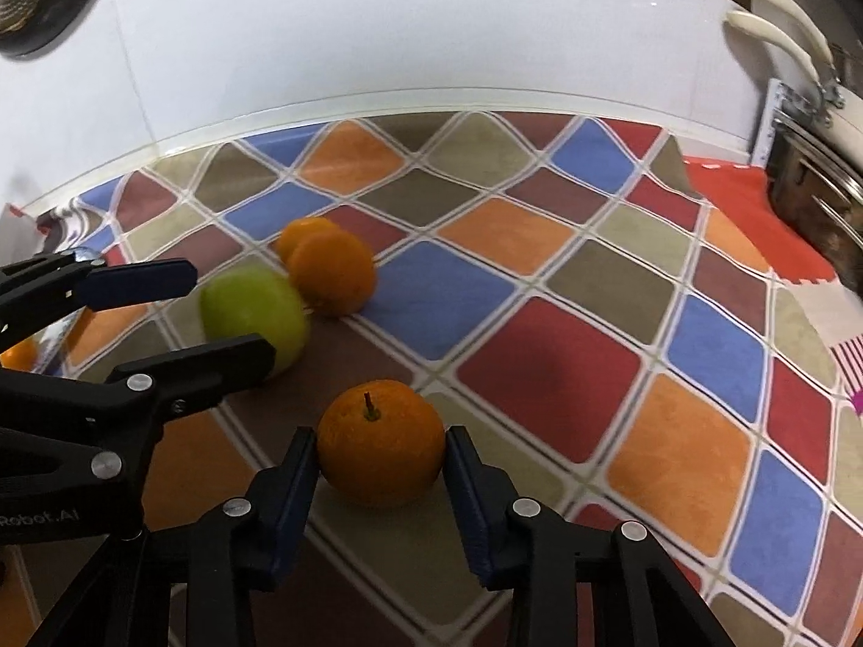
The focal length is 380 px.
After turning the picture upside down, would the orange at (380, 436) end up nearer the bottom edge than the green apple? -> no
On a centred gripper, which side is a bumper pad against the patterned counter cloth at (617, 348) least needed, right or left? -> left
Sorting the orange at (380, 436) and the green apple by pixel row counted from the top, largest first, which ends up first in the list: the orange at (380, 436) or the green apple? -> the orange
